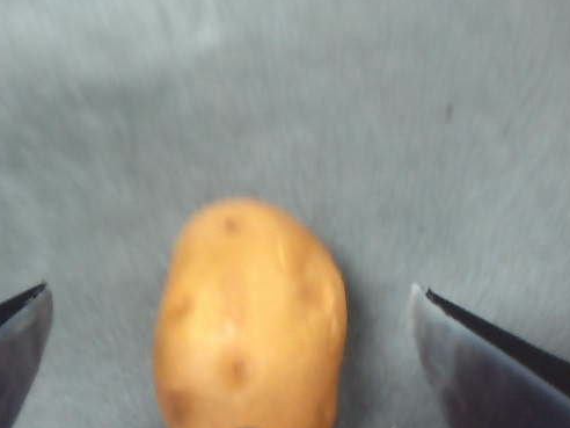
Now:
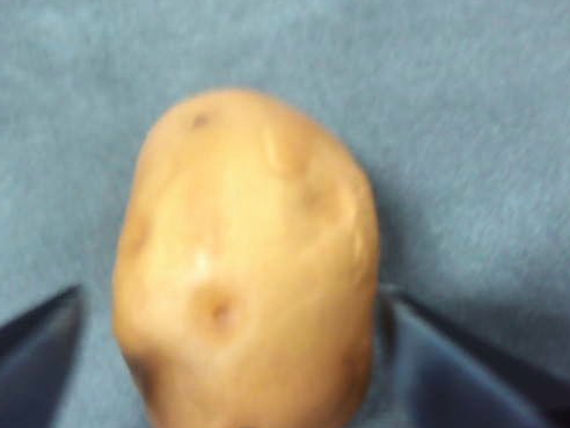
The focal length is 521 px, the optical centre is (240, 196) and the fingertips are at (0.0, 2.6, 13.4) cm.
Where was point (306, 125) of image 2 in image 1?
[305, 238]
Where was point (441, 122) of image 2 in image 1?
[383, 230]
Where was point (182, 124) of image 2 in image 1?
[217, 226]
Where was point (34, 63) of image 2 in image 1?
[73, 150]
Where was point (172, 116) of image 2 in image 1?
[207, 217]
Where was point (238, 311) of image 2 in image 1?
[252, 366]
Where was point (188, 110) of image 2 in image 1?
[220, 215]
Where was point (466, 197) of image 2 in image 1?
[397, 289]
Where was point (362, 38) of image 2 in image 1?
[329, 160]
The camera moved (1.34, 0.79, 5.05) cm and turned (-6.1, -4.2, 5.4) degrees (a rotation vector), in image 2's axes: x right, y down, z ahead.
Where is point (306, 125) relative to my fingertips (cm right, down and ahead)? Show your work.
Same point in image 1: (305, 238)
Lens distortion: small
Corrected for the turn = (305, 238) rotated by (6.1, 4.2, -5.4) degrees = (345, 174)
Disparity in y = 174 - 125 = 49 px
Pixels from centre = 174 - 196 = -22 px
Depth = (focal length · move down - pixels from centre · move ahead) / disparity = (521 · 0.79 - (-22) · 5.05) / 49 = (411.59 - (-111.1)) / 49 = 522.69 / 49 = 10.7 cm
Right of the camera = (x - centre x) · depth / focal length = (306 - 240) · 10.7 / 521 = 1.4 cm
Down from the camera = (y - centre y) · depth / focal length = (125 - 196) · 10.7 / 521 = -1.5 cm
Offset = (right, down, depth) - fingertips = (1.4, -1.5, 10.7) - (0.0, 2.6, 13.4) = (1.4, -4.1, -2.7) cm
Would the fingertips close on that exact spot? no
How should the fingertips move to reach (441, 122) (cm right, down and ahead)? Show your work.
Same point in image 1: (383, 230)
Lens distortion: small
Corrected for the turn = (383, 230) rotated by (6.1, 4.2, -5.4) degrees = (425, 159)
Disparity in y = 159 - 122 = 37 px
Pixels from centre = 159 - 196 = -37 px
Depth = (focal length · move down - pixels from centre · move ahead) / disparity = (521 · 0.79 - (-37) · 5.05) / 37 = (411.59 - (-186.85)) / 37 = 598.44 / 37 = 16.2 cm
Right of the camera = (x - centre x) · depth / focal length = (441 - 240) · 16.2 / 521 = 6.2 cm
Down from the camera = (y - centre y) · depth / focal length = (122 - 196) · 16.2 / 521 = -2.3 cm
Offset = (right, down, depth) - fingertips = (6.2, -2.3, 16.2) - (0.0, 2.6, 13.4) = (6.2, -4.9, 2.8) cm
Would the fingertips close on that exact spot? no
